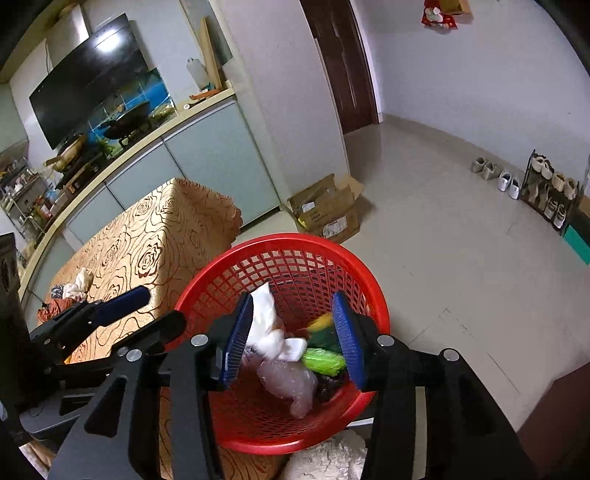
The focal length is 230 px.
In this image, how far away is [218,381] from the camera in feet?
0.204

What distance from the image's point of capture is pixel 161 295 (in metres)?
0.233

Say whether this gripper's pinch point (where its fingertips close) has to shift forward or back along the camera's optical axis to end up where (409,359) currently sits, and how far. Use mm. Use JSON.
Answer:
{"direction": "back", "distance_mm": 63}

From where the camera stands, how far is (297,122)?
0.798m

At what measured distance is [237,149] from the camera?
1.014m

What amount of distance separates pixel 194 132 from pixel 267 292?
3.018 ft

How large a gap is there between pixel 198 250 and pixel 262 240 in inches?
8.96

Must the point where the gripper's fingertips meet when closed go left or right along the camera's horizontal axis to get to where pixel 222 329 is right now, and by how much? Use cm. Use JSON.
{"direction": "left", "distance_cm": 3.1}

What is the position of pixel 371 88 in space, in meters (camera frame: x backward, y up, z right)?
(-1.675, 1.432, 0.726)

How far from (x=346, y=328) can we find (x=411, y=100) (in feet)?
6.895

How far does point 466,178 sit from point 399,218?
62.7cm

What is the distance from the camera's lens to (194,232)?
1.430 ft

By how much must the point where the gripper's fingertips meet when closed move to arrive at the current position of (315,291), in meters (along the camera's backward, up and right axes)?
(-0.137, -0.022, 0.025)

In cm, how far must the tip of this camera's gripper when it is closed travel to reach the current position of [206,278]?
13.9

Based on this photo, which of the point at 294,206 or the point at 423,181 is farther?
the point at 423,181

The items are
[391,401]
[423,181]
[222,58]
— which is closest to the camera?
[391,401]

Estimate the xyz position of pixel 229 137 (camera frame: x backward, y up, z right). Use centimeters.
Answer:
(-95.7, 49.4, -30.1)

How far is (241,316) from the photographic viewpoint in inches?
3.83

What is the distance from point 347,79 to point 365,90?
236mm

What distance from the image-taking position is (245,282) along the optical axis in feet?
0.853

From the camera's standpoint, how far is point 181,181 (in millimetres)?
482

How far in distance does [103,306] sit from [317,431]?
7.10 inches

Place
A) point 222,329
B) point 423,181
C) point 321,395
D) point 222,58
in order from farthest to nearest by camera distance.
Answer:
point 423,181 → point 222,58 → point 321,395 → point 222,329

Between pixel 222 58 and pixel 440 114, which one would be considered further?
pixel 440 114

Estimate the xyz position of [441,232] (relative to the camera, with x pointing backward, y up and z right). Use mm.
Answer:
(-921, 50, 712)

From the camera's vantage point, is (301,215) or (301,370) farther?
(301,215)

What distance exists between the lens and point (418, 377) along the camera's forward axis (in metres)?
0.061
